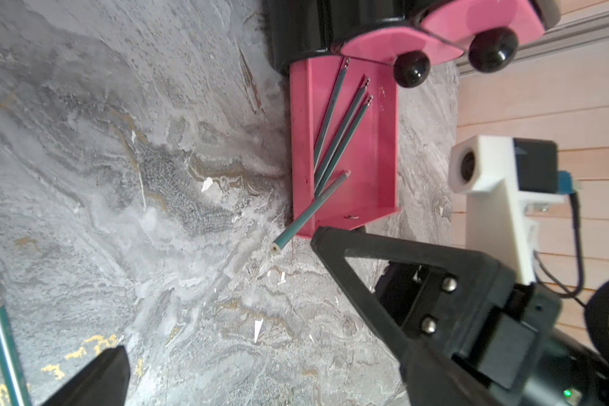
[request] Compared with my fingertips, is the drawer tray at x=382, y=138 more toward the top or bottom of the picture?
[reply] Top.
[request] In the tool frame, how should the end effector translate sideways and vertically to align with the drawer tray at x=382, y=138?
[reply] Right 14.1 centimeters, down 2.6 centimeters.
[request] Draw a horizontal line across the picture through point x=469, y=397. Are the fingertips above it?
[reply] Yes.
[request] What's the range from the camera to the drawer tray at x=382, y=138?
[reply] 36.3 centimeters.
